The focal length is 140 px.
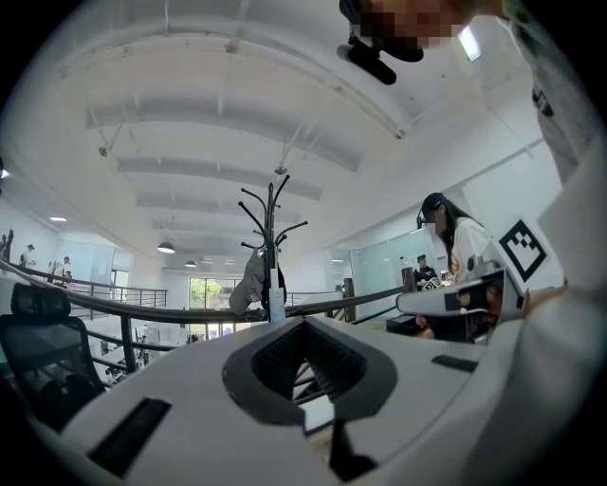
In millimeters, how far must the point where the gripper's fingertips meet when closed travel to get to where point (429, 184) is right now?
2825

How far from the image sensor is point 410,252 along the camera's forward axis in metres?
3.325

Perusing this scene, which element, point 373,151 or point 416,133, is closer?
point 416,133

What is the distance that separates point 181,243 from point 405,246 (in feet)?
26.173

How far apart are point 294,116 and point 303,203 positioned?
272.5 centimetres

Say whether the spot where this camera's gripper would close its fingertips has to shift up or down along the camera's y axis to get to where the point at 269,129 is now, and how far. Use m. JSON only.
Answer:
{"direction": "up", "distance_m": 2.174}

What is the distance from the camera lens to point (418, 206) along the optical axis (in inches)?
80.74

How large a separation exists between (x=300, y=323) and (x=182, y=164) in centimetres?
428.8

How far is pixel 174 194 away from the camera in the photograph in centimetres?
319.3

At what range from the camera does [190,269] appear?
508.4 centimetres

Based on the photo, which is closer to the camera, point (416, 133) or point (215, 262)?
point (416, 133)

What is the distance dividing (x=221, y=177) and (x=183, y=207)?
177.8cm

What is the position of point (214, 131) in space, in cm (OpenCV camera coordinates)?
(-170.6, -216.4, 206.4)

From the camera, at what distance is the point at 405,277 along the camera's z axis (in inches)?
79.65

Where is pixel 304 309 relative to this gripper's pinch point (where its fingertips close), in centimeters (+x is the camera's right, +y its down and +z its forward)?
(0.0, 43.1, 88.8)

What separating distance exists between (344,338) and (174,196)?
519.6 centimetres

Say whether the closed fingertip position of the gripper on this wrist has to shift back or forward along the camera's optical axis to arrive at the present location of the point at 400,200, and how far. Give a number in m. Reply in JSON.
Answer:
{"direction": "forward", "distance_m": 2.114}

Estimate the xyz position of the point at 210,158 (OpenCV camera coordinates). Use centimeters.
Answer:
(-212.6, -195.6, 262.5)

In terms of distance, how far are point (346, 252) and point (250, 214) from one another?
4.592 m

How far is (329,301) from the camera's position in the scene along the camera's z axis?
3.704 ft

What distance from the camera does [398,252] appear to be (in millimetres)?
3593

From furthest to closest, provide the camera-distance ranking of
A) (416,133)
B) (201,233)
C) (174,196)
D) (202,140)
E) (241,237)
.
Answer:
(241,237), (201,233), (174,196), (202,140), (416,133)

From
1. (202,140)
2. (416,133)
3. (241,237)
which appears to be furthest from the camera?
(241,237)

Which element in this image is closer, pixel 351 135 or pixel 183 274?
pixel 351 135

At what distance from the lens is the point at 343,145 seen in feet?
8.656

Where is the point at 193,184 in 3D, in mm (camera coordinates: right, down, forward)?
(-2916, -1583, 3101)

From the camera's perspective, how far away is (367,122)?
2082mm
